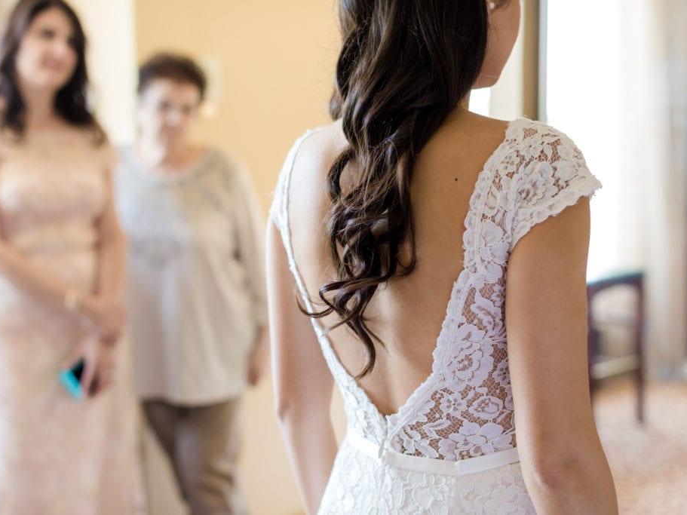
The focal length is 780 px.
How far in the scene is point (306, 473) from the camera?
1.09m

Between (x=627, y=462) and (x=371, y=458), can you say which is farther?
(x=627, y=462)

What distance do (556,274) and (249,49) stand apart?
1.91m

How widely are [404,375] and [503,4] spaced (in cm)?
41

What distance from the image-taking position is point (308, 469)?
3.56 ft

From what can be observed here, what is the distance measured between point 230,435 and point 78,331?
578mm

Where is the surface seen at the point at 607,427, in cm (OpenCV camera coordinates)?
(62, 40, 183)

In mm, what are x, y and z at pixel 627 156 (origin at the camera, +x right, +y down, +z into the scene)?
(602, -214, 1661)

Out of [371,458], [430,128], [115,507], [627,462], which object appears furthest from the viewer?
[115,507]

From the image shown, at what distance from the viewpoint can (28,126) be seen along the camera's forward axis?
6.60 feet

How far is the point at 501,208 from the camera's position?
29.6 inches

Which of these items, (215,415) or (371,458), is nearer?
(371,458)

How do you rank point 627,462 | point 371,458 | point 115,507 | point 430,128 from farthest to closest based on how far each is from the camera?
1. point 115,507
2. point 627,462
3. point 371,458
4. point 430,128

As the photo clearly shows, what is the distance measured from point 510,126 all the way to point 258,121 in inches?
71.2

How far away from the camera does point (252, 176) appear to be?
252cm

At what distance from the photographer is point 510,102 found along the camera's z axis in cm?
182

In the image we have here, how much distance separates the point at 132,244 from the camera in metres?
2.27

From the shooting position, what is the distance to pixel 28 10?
195 cm

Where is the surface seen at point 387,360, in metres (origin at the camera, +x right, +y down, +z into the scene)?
(0.05, 0.12, 0.88)

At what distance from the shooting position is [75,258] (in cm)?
203

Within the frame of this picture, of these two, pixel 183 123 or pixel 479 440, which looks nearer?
pixel 479 440

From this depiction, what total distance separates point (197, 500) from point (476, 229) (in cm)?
182

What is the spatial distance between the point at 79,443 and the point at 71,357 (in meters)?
0.24
